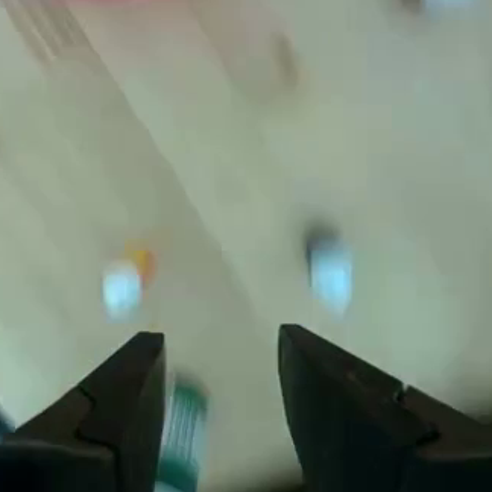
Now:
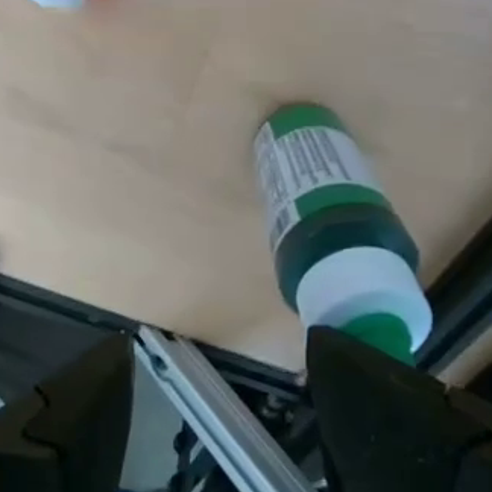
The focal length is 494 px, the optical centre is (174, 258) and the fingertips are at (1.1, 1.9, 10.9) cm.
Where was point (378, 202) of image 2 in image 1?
[194, 477]
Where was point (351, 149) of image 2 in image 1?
[200, 430]
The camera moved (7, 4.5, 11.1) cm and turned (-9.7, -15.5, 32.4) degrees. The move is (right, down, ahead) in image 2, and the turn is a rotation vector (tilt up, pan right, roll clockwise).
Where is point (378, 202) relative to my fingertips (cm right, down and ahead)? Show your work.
In image 1: (194, 477)
Lens distortion: small
With the camera's turn undone = (194, 477) rotated by (9.7, 15.5, -32.4) degrees = (418, 317)
Disparity in y = 317 - 202 = 115 px
Pixels from centre = 317 - 258 = 59 px
Depth = (focal length × move down - pixels from centre × move ahead) / disparity = (494 × 4.5 - 59 × 11.1) / 115 = (2223 - 654.9) / 115 = 1568.1 / 115 = 13.6 cm
Right of the camera = (x - centre x) × depth / focal length = (378 - 174) × 13.6 / 494 = 5.6 cm
Down from the camera = (y - centre y) × depth / focal length = (202 - 258) × 13.6 / 494 = -1.5 cm
Offset = (right, down, depth) - fingertips = (5.6, -1.5, 13.6) - (1.1, 1.9, 10.9) = (4.5, -3.4, 2.7) cm
Is that point where the fingertips would close? no
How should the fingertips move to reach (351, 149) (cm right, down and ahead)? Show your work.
In image 1: (200, 430)
Lens distortion: small
With the camera's turn undone = (200, 430) rotated by (9.7, 15.5, -32.4) degrees = (399, 274)
Disparity in y = 274 - 149 = 125 px
Pixels from centre = 274 - 258 = 16 px
Depth = (focal length × move down - pixels from centre × move ahead) / disparity = (494 × 4.5 - 16 × 11.1) / 125 = (2223 - 177.6) / 125 = 2045.4 / 125 = 16.4 cm
Right of the camera = (x - centre x) × depth / focal length = (351 - 174) × 16.4 / 494 = 5.9 cm
Down from the camera = (y - centre y) × depth / focal length = (149 - 258) × 16.4 / 494 = -3.6 cm
Offset = (right, down, depth) - fingertips = (5.9, -3.6, 16.4) - (1.1, 1.9, 10.9) = (4.8, -5.5, 5.5) cm
Is that point where the fingertips would close? no
